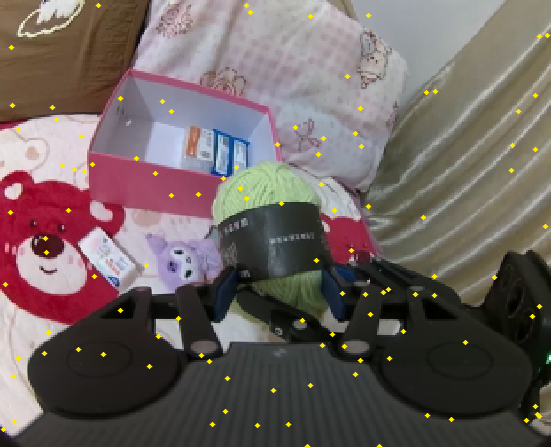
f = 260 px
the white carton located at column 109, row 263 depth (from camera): 275 millimeters
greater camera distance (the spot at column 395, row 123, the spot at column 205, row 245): The spot at column 395, row 123
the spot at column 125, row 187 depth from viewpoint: 307 millimeters
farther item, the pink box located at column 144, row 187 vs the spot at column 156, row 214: The spot at column 156, row 214
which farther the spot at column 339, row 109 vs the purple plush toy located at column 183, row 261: The spot at column 339, row 109
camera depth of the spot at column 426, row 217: 734 millimeters
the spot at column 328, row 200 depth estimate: 591 millimeters
